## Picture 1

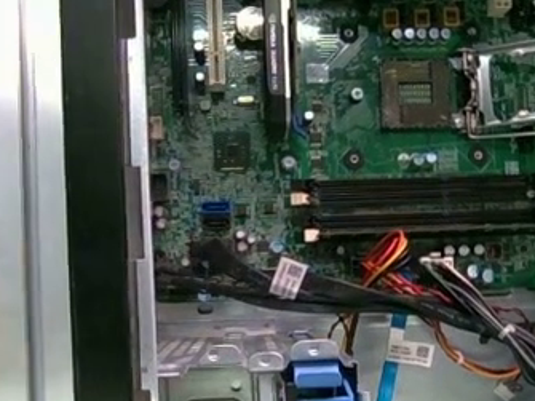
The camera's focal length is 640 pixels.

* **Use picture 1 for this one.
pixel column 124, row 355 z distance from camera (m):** 0.207
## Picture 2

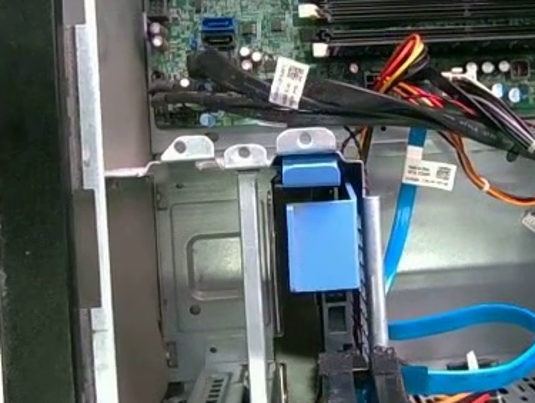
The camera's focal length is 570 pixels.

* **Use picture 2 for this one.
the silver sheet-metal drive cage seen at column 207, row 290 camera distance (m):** 0.324
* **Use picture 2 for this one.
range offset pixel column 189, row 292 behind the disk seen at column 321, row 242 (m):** 0.158
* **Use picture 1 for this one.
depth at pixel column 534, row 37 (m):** 0.389
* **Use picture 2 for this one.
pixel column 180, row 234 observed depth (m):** 0.323
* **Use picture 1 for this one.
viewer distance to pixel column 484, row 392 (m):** 0.379
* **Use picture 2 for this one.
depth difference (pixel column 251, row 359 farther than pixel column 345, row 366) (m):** 0.024
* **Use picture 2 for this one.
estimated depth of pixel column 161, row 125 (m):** 0.305
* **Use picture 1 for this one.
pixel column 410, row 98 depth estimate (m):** 0.382
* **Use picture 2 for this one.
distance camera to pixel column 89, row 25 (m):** 0.155
